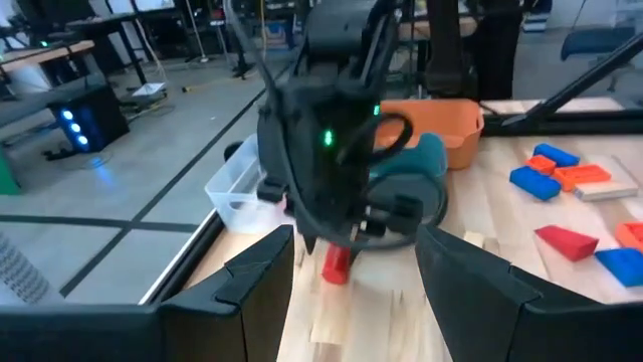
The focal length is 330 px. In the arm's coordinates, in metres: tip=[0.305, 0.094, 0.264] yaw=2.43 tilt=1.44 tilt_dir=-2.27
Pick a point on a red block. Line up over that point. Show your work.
Red block: pixel (337, 263)
Spot straight below the gripper: below the image
Offset right in the image ≈ -0.027 m
Offset up in the image ≈ 0.223 m
Image right, in the arm's axes = (cos(yaw), sin(yaw)) = (cos(2.43), sin(2.43)) = (-0.757, 0.653)
Image up, in the arm's axes = (-sin(yaw), cos(yaw)) = (-0.653, -0.757)
Move = offset right * image right + offset up * image up = -0.027 * (-0.757, 0.653) + 0.223 * (-0.653, -0.757) = (-0.125, -0.186) m
New position = tip + move = (0.305, 0.094) + (-0.125, -0.186) = (0.180, -0.092) m
Length of the move = sqrt((-0.125)^2 + (-0.186)^2) = 0.224 m
Lined up before moving (within 0.02 m)? 0.224 >= 0.02, so no
